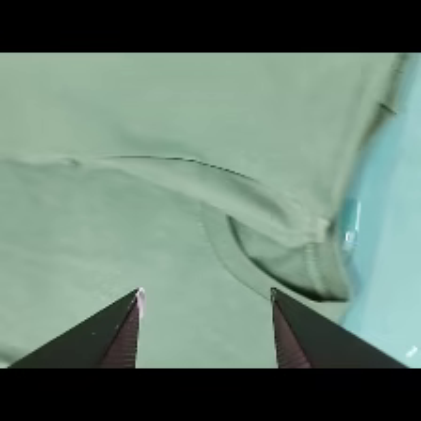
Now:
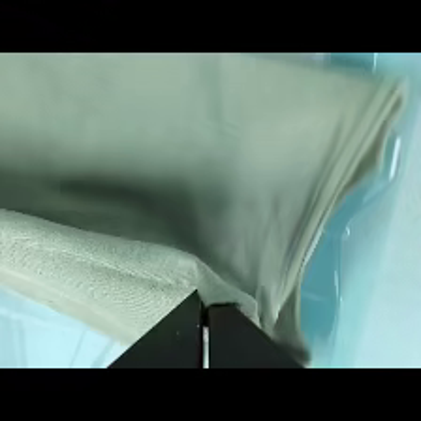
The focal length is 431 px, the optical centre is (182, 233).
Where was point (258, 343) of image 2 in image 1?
on the gripper
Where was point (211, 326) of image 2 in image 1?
on the gripper
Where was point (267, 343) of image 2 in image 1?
on the gripper
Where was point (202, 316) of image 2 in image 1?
on the gripper
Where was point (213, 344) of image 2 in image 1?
on the gripper
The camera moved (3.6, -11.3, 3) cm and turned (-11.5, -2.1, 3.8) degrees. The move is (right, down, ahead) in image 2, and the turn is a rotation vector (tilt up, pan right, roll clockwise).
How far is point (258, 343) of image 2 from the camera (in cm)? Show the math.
Same point in image 1: it moves with the camera, so can't triangulate
Estimated depth ~ 11.8 cm
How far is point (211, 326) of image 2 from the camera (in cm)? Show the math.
Same point in image 1: it moves with the camera, so can't triangulate
Estimated depth ~ 14.2 cm
